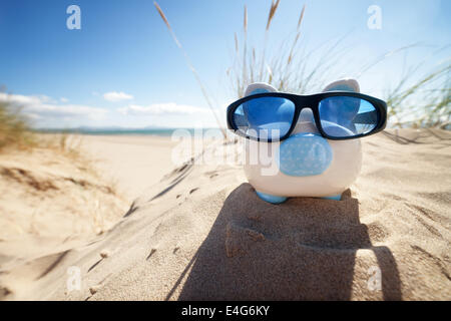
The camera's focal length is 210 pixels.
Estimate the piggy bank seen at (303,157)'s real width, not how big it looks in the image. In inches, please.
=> I'd estimate 4.2in.
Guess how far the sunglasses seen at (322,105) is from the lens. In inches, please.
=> 7.7in.
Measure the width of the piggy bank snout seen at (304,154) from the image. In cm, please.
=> I'd estimate 4.6cm.
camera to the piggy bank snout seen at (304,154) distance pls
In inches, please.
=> It's 7.0in away.
